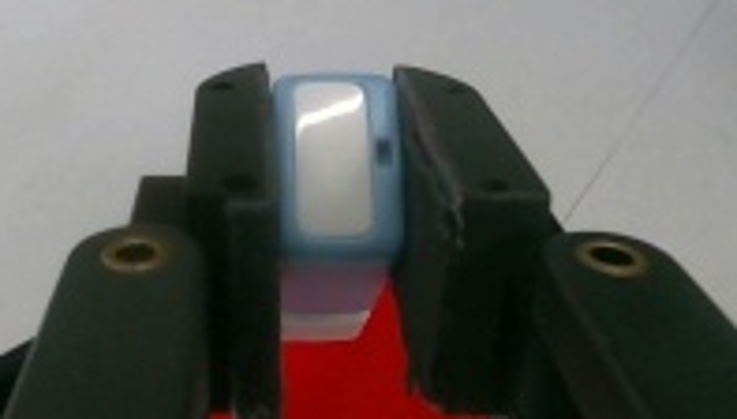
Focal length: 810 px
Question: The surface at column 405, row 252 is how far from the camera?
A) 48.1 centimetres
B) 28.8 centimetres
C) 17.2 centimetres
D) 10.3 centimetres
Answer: D)

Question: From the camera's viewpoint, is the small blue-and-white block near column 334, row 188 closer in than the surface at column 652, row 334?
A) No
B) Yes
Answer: A)

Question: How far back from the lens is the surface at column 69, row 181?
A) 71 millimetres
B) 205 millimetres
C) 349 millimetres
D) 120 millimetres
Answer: B)

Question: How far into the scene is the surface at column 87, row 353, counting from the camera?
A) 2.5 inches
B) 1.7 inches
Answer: A)

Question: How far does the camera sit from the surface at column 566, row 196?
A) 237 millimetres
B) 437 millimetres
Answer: A)

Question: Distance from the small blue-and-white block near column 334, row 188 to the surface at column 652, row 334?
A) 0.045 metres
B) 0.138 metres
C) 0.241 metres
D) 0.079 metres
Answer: A)

